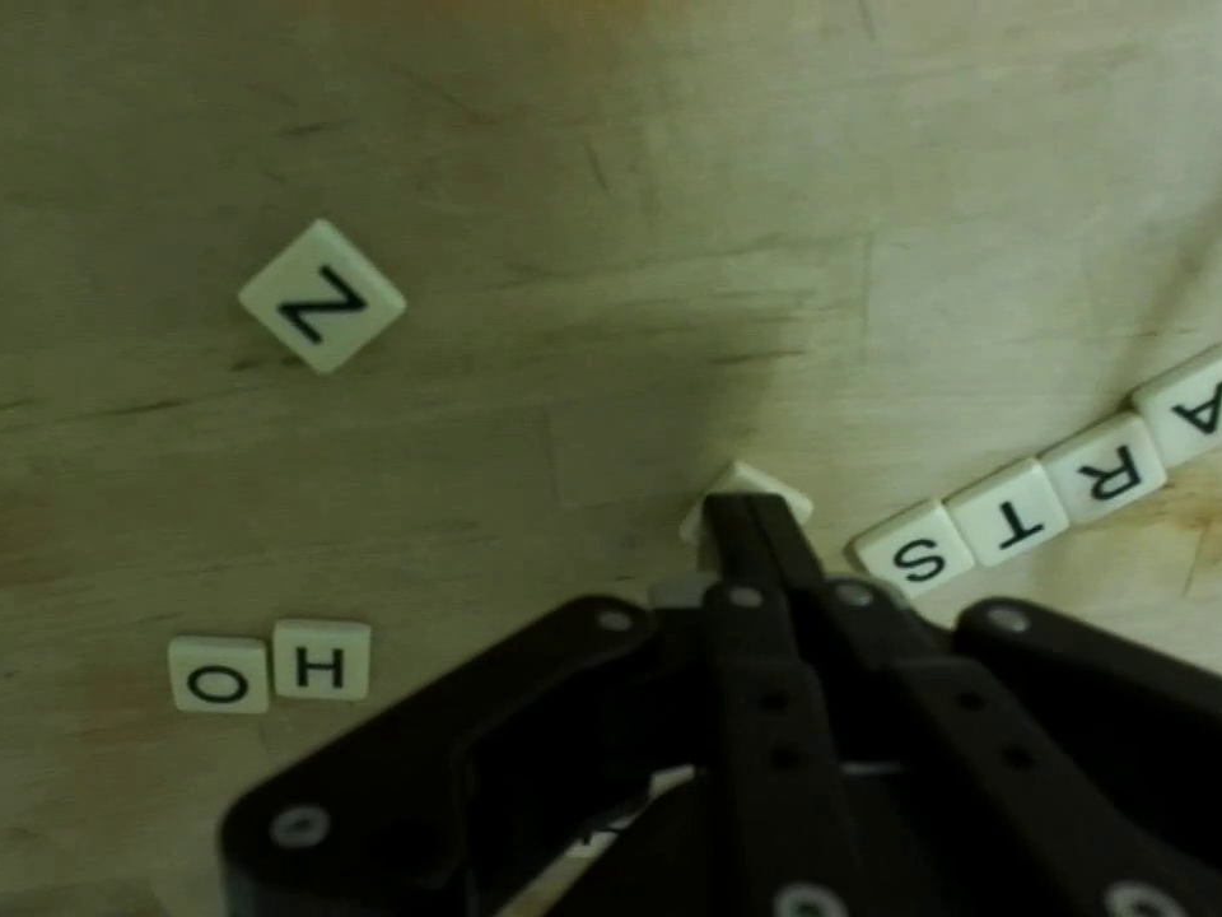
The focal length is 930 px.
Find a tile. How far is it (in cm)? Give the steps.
Position in the image: (317, 297)
Edge pixels: (279, 256), (365, 343)
Apparent span = sqrt((365 - 279)**2 + (343 - 256)**2) = 122 px
Physical span ~ 1.8 cm
Distance from the camera = focal length * physical span / apparent span = 930 * 1.8 / 122 = 13.7 cm
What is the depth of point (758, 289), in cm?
15.3
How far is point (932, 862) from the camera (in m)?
0.083
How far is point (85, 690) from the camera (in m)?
0.192
